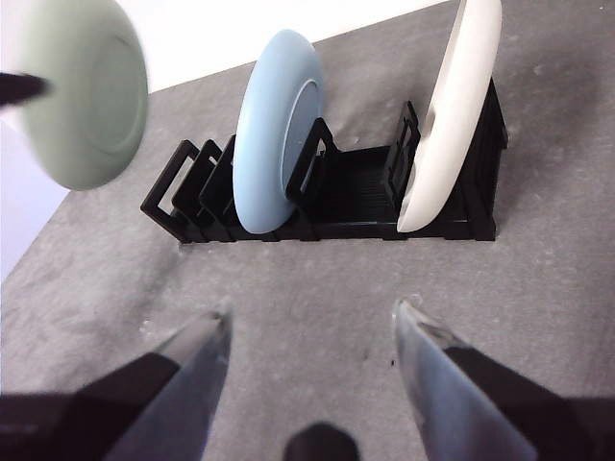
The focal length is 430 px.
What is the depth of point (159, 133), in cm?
84.0
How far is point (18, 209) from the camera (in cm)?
82.8
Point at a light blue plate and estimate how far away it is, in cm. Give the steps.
Location: (282, 98)
Edges: (246, 230), (303, 36)
Apparent size = sqrt((303 - 246)^2 + (230 - 36)^2) = 202 px
Real size: about 18.2 cm
Depth = focal length * real size / apparent size = 430 * 18.2 / 202 = 38.7 cm
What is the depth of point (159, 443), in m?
0.082
